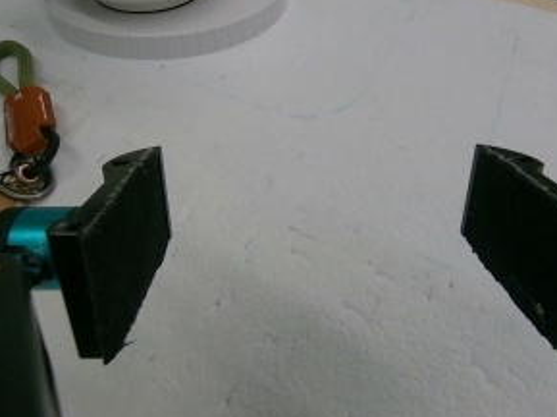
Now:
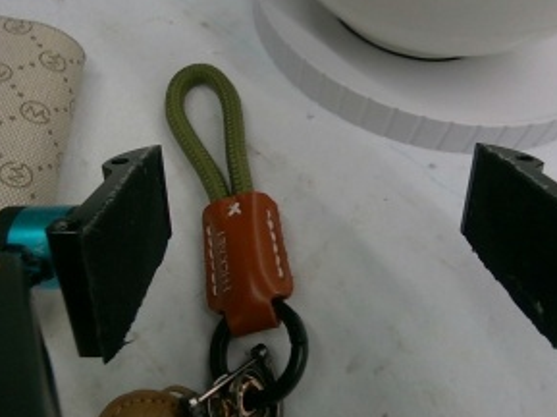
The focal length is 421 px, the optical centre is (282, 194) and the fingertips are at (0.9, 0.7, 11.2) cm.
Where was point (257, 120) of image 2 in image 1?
[47, 67]
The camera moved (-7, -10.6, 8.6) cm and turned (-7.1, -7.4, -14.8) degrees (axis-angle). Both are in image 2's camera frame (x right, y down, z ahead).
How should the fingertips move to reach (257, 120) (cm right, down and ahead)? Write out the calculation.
In image 1: (47, 67)
Lens distortion: small
Corrected for the turn = (47, 67) rotated by (7.1, 7.4, 14.8) degrees = (149, -33)
Shift in y = -33 - 120 = -153 px
Pixels from centre = -33 - 194 = -227 px
Depth = (focal length × move down - pixels from centre × move ahead) / shift = (421 × (-10.6) - (-227) × 8.6) / (-153) = (-4462.6 - (-1952.2)) / (-153) = -2510.4 / (-153) = 16.4 cm
Right of the camera = (x - centre x) × depth / focal length = (257 - 282) × 16.4 / 421 = -1.0 cm
Down from the camera = (y - centre y) × depth / focal length = (120 - 194) × 16.4 / 421 = -2.9 cm
Offset = (right, down, depth) - fingertips = (-1.0, -2.9, 16.4) - (0.9, 0.7, 11.2) = (-1.9, -3.6, 5.2) cm
Between the fingers? no
